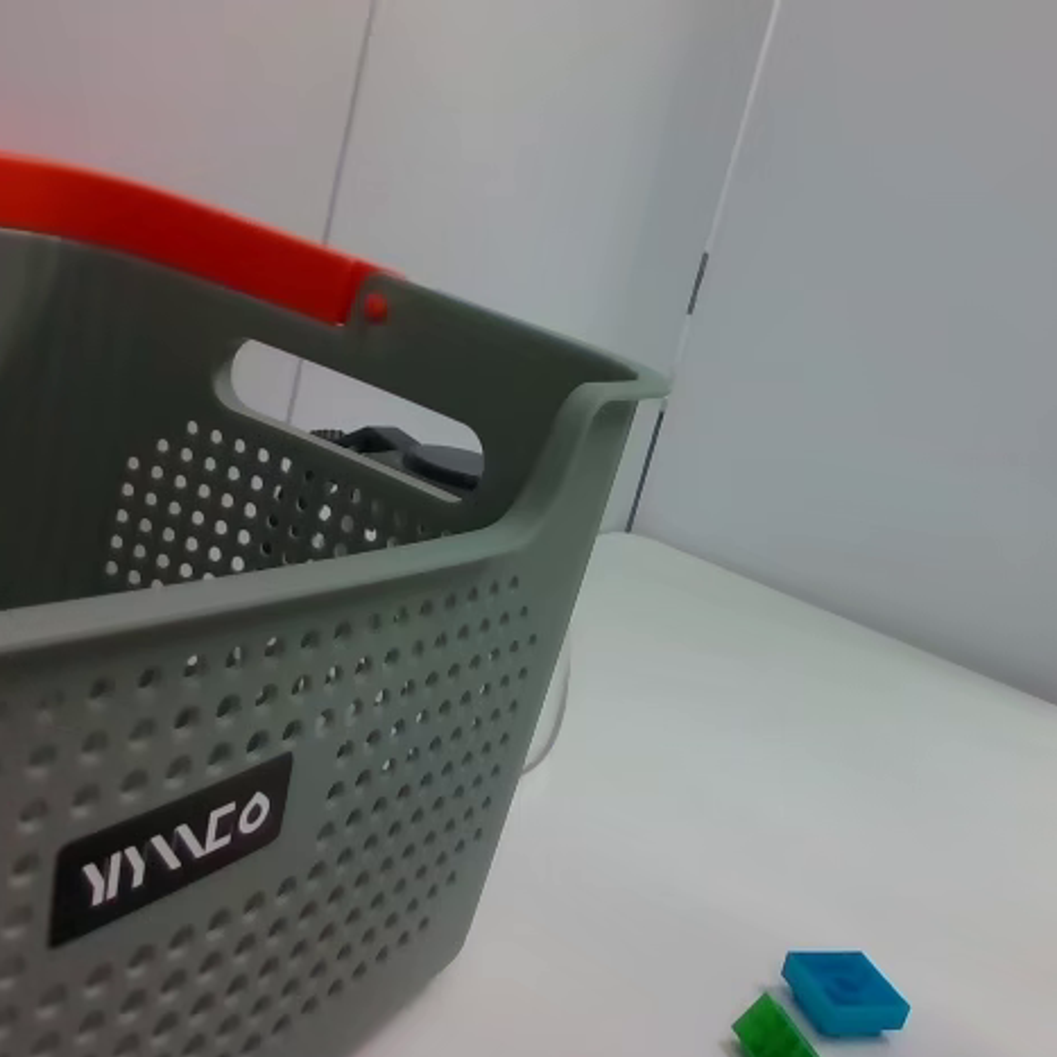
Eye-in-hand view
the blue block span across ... 3.6 cm
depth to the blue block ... 46.0 cm
